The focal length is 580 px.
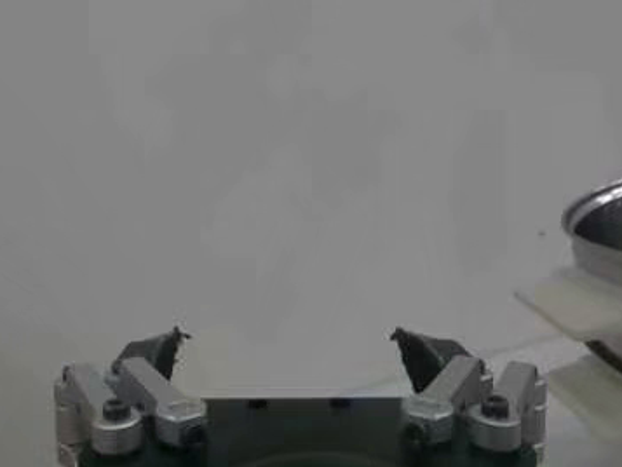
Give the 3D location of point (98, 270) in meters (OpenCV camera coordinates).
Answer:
(-0.244, 0.043, 0.638)

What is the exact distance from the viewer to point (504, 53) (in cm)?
63.7

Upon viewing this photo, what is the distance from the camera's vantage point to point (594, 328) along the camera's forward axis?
0.305 meters

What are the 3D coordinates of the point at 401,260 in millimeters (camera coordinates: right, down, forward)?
(104, 31, 683)

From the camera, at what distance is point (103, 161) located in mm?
607

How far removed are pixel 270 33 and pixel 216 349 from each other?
365mm

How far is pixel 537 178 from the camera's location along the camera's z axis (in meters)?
0.679

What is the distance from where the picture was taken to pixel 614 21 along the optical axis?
0.643 metres

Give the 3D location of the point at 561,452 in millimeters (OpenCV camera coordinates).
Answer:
(218, 191, 529)

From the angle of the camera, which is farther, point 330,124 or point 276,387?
point 276,387

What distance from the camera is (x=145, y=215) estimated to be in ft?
2.062

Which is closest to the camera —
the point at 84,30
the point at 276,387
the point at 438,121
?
the point at 84,30

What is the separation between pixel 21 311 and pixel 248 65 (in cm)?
38.2

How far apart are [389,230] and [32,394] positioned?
46.8 cm

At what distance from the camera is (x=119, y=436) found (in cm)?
14.5

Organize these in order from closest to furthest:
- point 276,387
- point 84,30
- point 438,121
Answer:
point 84,30 < point 438,121 < point 276,387

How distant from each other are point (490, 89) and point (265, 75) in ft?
0.816

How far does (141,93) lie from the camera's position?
1.953 ft

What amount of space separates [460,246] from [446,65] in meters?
0.207

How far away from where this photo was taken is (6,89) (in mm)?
575

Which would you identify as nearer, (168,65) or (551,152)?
(168,65)

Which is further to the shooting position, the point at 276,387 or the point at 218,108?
the point at 276,387

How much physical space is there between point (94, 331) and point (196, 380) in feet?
0.439
